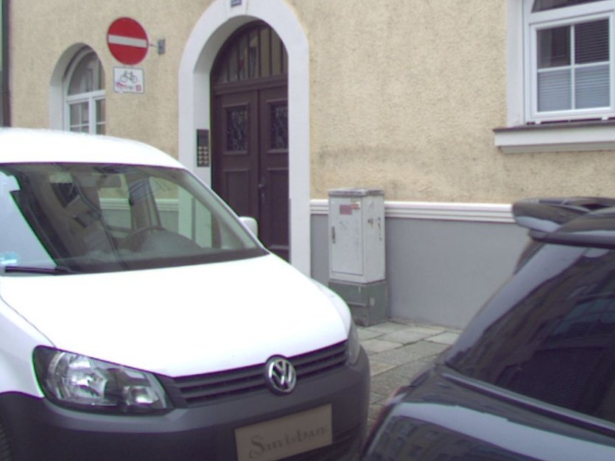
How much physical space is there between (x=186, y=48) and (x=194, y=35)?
8.5 inches

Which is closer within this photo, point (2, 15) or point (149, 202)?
point (149, 202)

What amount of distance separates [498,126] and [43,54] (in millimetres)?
8339

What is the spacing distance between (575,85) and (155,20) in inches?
222

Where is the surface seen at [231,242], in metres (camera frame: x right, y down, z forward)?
(-0.44, 0.07, 4.39)

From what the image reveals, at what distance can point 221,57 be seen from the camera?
8.86 meters

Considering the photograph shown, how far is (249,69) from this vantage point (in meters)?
9.62

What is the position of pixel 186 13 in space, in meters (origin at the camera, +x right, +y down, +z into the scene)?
(-1.46, -2.56, 8.89)

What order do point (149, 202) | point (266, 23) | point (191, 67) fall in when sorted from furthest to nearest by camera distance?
point (191, 67) > point (266, 23) > point (149, 202)

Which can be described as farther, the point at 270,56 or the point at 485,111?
the point at 270,56

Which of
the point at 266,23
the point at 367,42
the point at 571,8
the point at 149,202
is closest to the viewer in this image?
the point at 149,202

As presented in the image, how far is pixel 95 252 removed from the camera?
494cm

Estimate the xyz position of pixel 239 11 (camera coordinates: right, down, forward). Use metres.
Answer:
(-0.75, -2.38, 8.14)

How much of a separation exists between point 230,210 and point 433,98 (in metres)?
2.70

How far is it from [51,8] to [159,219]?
7.93 meters

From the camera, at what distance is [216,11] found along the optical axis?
846 centimetres

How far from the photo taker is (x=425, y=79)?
6.40 meters

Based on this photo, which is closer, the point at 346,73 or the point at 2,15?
the point at 346,73

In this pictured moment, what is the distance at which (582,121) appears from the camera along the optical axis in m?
5.26

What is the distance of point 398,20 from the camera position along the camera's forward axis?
657cm

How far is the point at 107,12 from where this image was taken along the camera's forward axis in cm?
1025

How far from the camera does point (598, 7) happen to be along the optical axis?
5.42 m

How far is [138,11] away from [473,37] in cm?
516
